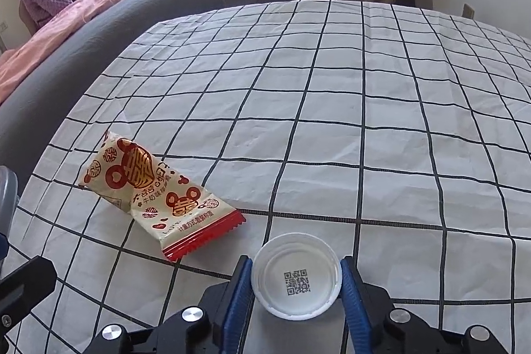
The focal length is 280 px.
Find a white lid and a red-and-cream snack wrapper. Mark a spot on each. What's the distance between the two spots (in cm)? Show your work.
White lid: pixel (297, 269), depth ≈ 12.1 cm
Red-and-cream snack wrapper: pixel (182, 214), depth ≈ 14.3 cm
Gap in the image plane ≈ 6.7 cm
Depth gap = 14.3 - 12.1 = 2.2 cm
Straight-line distance = √(gap in the image plane² + depth gap²) = √(6.7² + 2.2²) = 7.1 cm
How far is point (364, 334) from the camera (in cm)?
7.6
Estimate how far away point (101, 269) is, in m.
0.142
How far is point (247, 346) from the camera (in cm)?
11.5
